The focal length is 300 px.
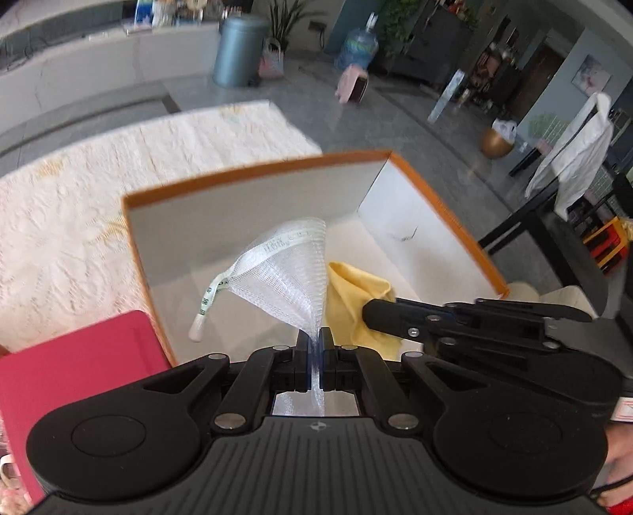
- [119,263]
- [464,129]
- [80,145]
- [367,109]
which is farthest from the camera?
[464,129]

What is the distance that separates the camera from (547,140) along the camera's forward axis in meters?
1.568

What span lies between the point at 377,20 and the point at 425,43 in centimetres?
52.3

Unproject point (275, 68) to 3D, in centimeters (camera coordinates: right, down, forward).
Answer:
(-23.8, -113.6, 141.0)

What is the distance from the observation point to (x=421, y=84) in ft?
8.068

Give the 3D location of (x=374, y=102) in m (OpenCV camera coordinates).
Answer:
(0.383, -1.091, 1.735)

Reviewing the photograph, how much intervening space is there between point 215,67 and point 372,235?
59.64 inches

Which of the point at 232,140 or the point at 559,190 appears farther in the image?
the point at 559,190

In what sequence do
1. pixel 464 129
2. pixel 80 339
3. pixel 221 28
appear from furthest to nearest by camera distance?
pixel 464 129
pixel 221 28
pixel 80 339

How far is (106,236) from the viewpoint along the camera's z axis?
0.788ft

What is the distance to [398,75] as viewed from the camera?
213.8 cm

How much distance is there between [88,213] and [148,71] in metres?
1.384

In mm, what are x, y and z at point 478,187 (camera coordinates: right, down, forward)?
(991, -473, 1563)

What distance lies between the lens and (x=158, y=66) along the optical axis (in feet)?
3.566

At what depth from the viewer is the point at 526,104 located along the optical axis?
318.0 cm

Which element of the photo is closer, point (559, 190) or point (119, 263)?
point (119, 263)

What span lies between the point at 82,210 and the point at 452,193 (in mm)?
1505

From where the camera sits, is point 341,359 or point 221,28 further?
point 221,28

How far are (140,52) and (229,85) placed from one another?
0.538 m

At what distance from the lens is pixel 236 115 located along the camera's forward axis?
0.427 m

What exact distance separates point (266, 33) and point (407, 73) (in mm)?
1608

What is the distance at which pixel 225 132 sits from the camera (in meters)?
0.390

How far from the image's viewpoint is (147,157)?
0.316m
